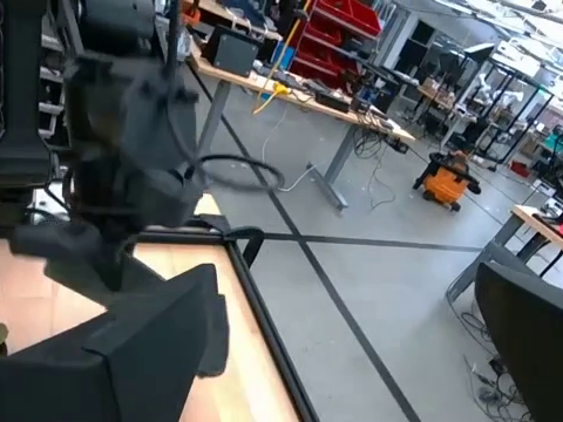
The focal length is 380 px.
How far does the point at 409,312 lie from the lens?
239.0 centimetres

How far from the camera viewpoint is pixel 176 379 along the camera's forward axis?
0.084m

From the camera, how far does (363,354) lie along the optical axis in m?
1.918

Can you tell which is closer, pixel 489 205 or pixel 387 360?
pixel 387 360

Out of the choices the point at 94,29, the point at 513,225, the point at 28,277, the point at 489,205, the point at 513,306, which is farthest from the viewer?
the point at 489,205

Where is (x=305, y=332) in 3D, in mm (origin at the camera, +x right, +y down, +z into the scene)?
(123, 608, 1889)

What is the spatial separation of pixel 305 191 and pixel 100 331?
10.498ft

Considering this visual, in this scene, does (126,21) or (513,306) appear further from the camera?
(126,21)

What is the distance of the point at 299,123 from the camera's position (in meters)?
4.661

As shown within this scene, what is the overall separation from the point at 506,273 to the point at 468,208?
17.264 ft

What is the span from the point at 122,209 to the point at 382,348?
198.0cm

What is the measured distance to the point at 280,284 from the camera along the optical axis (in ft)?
6.973

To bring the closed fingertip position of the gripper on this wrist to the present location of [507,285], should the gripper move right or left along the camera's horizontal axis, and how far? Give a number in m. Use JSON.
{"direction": "right", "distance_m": 0.036}

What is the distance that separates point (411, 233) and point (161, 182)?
336.2 centimetres

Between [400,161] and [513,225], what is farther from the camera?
[400,161]

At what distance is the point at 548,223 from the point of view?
2215 mm

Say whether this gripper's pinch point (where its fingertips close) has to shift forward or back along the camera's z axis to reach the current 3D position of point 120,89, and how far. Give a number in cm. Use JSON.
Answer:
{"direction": "forward", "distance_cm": 15.7}

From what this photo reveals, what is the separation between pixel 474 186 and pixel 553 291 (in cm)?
496.3

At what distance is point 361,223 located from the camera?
125.20 inches

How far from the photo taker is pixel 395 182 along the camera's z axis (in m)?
4.426

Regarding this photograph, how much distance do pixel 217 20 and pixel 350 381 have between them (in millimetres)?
3887

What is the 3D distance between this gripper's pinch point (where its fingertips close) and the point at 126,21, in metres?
0.298

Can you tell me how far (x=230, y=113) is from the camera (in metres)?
3.991

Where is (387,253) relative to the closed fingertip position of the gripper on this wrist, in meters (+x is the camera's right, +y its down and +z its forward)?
(0.819, 0.317, 2.819)

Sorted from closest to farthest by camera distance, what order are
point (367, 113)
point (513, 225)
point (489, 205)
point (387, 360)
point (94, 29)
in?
1. point (94, 29)
2. point (387, 360)
3. point (513, 225)
4. point (367, 113)
5. point (489, 205)

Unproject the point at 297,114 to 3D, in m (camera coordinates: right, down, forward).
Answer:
(0.215, -1.261, 4.954)

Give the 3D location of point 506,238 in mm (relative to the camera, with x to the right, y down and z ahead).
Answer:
(1532, 188, 2471)
